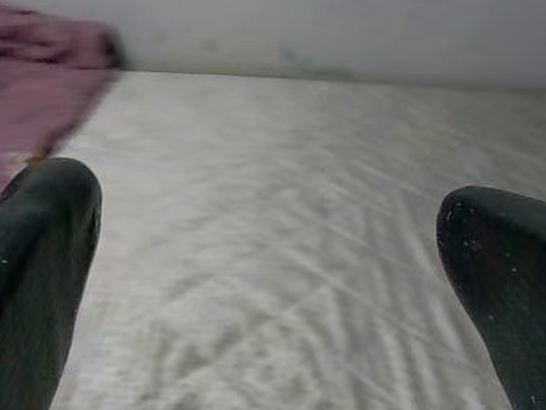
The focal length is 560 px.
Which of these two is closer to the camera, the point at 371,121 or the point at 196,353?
the point at 196,353

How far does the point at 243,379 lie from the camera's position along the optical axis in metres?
0.543

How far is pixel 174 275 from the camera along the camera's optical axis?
2.167 ft

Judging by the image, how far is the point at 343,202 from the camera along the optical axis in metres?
0.818

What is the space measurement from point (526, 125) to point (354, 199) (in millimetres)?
484

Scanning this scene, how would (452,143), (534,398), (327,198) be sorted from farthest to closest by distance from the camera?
(452,143)
(327,198)
(534,398)

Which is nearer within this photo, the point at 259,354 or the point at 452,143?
the point at 259,354

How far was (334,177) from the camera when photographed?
876 mm

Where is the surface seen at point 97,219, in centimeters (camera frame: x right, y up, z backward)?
(-3.3, -0.3, -10.3)

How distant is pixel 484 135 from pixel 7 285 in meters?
1.081

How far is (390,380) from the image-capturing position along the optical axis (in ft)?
1.820

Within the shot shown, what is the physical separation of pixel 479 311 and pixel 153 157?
0.836 m

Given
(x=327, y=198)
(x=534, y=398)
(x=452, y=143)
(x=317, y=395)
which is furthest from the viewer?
(x=452, y=143)

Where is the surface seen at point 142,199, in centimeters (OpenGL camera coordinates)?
(-18.9, 0.8, -79.0)

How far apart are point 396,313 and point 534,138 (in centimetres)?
59.8

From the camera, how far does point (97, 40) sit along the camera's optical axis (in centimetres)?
109.9

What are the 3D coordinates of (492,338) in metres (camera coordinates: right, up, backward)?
(0.034, -0.021, -0.090)

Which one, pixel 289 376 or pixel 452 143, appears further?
pixel 452 143

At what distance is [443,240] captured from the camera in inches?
4.23

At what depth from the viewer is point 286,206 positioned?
80.1cm

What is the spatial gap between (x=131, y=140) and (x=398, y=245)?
18.81 inches

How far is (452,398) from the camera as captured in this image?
542 mm

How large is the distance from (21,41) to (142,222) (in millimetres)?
636
